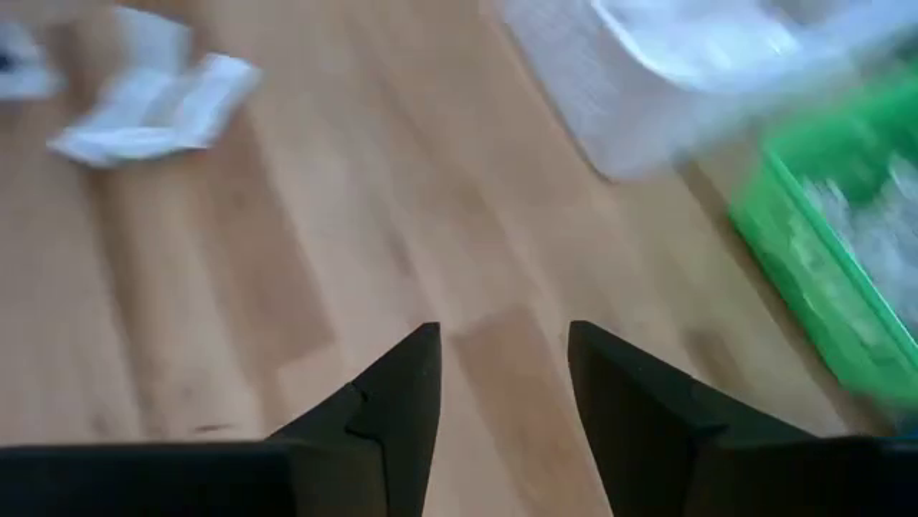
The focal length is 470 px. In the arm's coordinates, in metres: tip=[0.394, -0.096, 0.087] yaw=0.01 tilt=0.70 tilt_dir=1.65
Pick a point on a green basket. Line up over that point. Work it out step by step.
Green basket: pixel (839, 145)
Spot straight below the gripper: (506, 376)
Gap right in the image ≈ 0.149 m
Gap up in the image ≈ 0.097 m
Image right, in the arm's axes = (cos(yaw), sin(yaw)) = (cos(0.01), sin(0.01)) = (1.000, 0.010)
Image up, in the arm's axes = (-sin(yaw), cos(yaw)) = (-0.010, 1.000)
Move = gap right × image right + gap up × image up = 0.149 × (1.000, 0.010) + 0.097 × (-0.010, 1.000) = (0.148, 0.098) m
Goal = tip + move = (0.394, -0.096) + (0.148, 0.098) = (0.542, 0.002) m
Length of the move = √(0.148² + 0.098²) = 0.178 m
Lined up before moving (within 0.02 m)? 0.178 ≥ 0.02, so no
